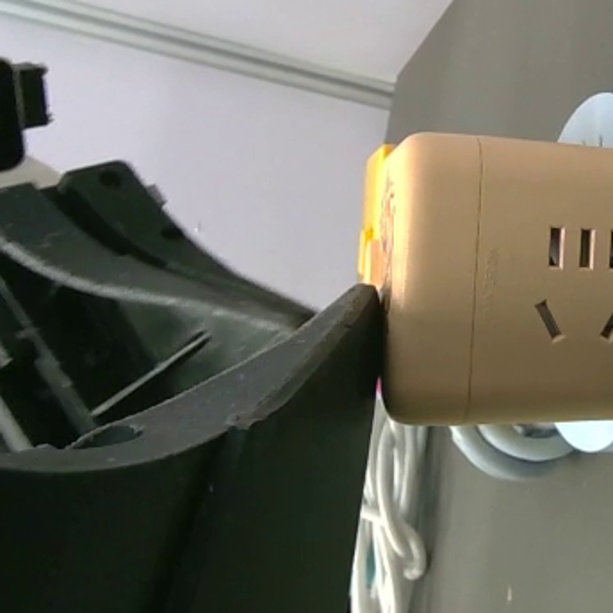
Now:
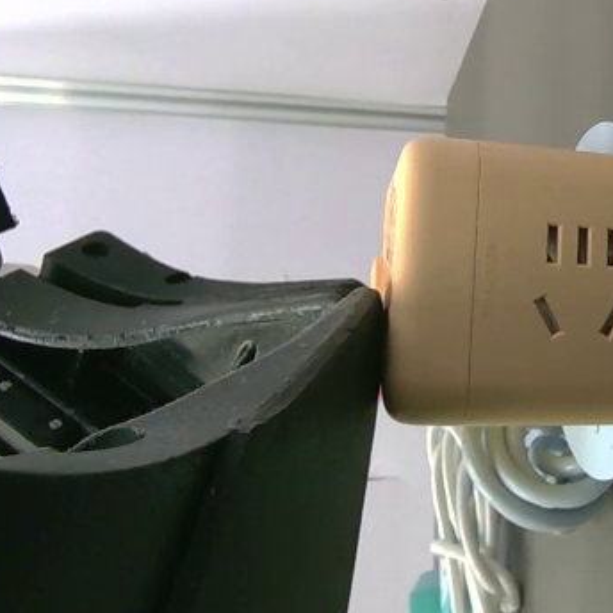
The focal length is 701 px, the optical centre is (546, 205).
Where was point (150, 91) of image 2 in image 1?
[82, 10]
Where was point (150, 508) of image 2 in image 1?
on the gripper
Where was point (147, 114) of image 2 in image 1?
[74, 34]
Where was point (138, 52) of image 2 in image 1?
out of view
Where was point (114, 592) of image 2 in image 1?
on the gripper
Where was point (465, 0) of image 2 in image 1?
out of view
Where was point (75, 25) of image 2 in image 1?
out of view
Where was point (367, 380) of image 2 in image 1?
on the gripper
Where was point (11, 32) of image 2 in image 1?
out of view
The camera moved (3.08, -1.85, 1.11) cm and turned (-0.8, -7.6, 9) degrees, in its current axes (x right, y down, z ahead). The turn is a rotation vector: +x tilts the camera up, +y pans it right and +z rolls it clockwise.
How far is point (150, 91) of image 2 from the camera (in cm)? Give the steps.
Same point in image 1: (82, 10)
Lens distortion: too large to triangulate
Estimated depth ≈ 84.7 cm
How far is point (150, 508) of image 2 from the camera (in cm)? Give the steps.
Same point in image 1: it moves with the camera, so can't triangulate
Estimated depth ≈ 5.3 cm
